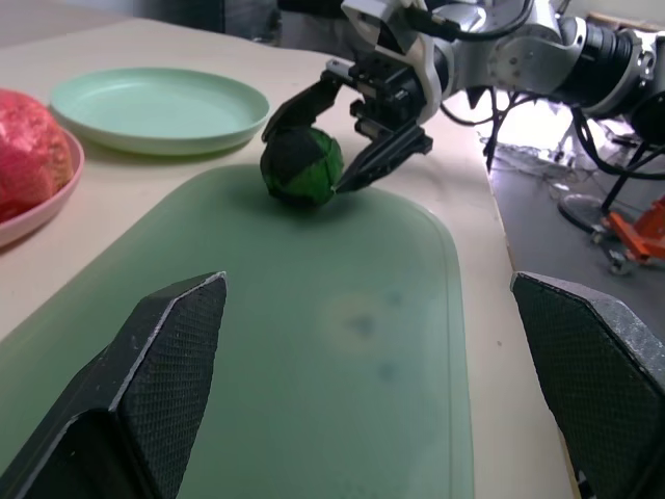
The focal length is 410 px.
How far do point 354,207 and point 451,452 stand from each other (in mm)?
191

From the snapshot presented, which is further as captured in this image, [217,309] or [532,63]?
[532,63]

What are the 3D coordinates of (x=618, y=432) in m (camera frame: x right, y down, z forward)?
(0.046, 0.029, 0.064)

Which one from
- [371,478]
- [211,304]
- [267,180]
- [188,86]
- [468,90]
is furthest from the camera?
[188,86]

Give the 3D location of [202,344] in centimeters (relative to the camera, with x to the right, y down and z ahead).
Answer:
(-2.7, 2.0, 8.5)

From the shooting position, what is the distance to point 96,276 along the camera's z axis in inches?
8.84

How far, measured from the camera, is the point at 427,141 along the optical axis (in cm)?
29.2

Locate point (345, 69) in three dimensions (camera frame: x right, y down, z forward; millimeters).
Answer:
(9, -135, 302)

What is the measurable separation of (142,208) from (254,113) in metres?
0.19

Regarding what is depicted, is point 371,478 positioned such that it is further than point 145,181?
No

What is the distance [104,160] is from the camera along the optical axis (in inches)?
12.61

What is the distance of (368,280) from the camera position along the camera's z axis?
0.839 ft

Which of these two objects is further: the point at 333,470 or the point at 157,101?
the point at 157,101

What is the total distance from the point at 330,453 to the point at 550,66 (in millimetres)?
323

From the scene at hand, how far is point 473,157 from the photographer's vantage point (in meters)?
0.44

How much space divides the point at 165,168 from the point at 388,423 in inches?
10.13

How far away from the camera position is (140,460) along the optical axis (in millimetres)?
60

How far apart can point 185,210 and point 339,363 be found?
157mm

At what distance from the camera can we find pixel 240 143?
0.38 metres

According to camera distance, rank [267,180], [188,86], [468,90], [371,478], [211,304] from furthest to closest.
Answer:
[188,86] → [468,90] → [267,180] → [371,478] → [211,304]

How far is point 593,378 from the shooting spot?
70 mm

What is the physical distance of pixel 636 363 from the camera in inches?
2.42

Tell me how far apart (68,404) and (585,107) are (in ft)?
1.34
